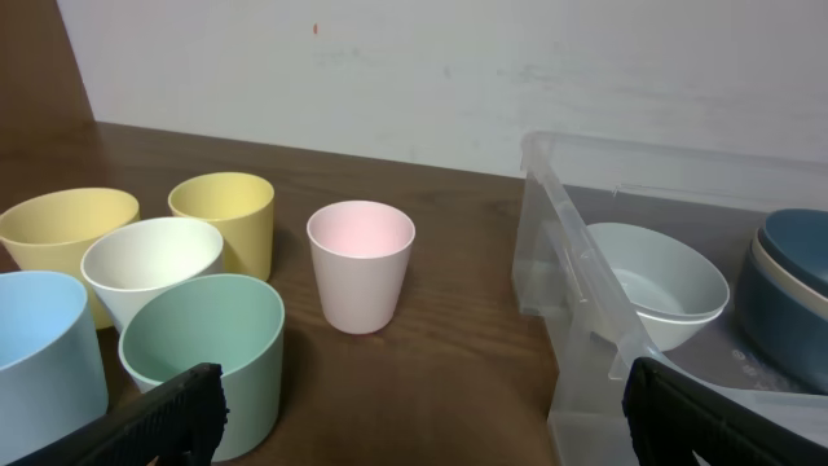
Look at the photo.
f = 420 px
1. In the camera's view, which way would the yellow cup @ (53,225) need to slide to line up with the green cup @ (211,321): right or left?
right
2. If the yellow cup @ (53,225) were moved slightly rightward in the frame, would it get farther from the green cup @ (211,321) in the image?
no
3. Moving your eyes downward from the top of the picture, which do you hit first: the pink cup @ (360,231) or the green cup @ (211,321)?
the pink cup
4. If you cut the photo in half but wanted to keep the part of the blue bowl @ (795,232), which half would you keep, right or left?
right
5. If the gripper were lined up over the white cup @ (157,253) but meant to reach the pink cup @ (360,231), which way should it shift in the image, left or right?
right
